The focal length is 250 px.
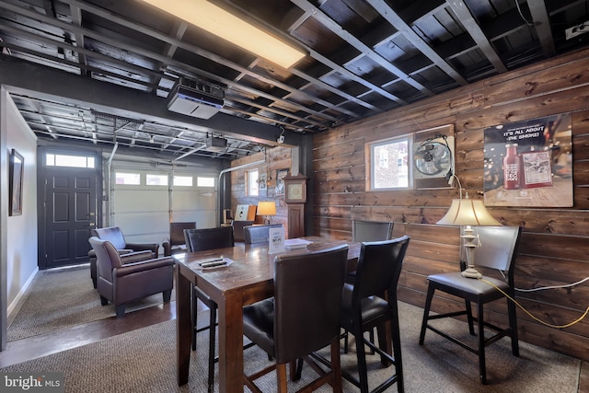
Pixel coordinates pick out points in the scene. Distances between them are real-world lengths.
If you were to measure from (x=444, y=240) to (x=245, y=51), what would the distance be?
9.49ft

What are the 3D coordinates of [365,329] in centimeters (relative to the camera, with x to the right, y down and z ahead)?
(45, 83, 155)

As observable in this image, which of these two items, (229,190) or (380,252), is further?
(229,190)

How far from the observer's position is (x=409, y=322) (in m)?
2.72

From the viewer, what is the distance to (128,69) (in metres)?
2.43

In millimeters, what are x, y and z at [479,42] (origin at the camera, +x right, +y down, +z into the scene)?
(1509, -1251, 2025)

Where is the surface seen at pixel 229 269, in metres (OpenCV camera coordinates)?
(-0.43, 0.48, 1.63)

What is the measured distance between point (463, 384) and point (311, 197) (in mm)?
3155

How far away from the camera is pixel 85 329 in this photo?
8.64 ft

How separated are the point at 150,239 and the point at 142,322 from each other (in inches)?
171

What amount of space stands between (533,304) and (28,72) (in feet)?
16.8

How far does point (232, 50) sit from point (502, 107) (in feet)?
8.86

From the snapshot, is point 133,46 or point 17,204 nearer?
point 133,46

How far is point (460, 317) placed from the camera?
9.00ft

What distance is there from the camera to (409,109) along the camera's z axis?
128 inches

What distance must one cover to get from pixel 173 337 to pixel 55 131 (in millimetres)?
4727

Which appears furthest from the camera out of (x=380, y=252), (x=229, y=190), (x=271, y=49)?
(x=229, y=190)

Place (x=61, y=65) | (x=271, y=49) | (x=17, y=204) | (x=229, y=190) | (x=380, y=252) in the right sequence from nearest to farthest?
(x=380, y=252) < (x=271, y=49) < (x=61, y=65) < (x=17, y=204) < (x=229, y=190)

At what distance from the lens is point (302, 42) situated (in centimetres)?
204

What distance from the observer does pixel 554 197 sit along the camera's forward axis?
2.21 m

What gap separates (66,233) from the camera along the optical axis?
522 cm

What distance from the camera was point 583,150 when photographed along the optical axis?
2.09m

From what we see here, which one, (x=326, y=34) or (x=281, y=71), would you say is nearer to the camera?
(x=326, y=34)
